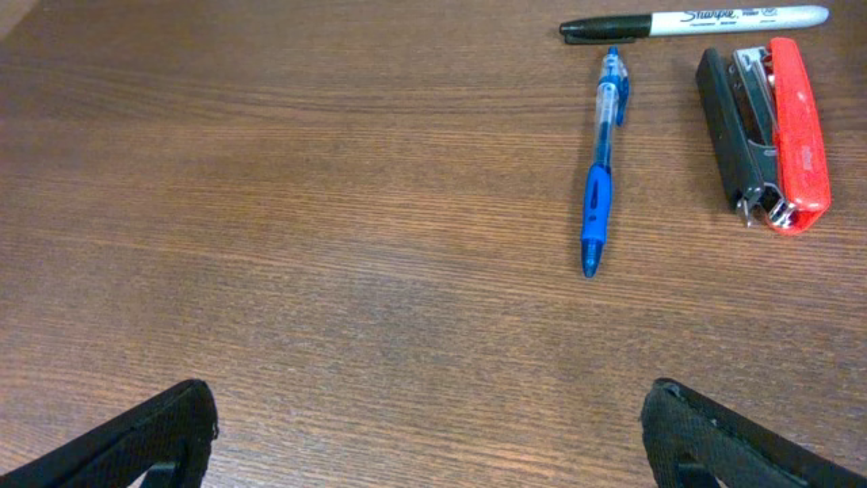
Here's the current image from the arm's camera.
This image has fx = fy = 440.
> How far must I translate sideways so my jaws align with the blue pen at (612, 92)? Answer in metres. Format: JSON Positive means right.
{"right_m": 0.095}
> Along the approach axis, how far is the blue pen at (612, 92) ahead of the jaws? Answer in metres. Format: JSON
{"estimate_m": 0.174}
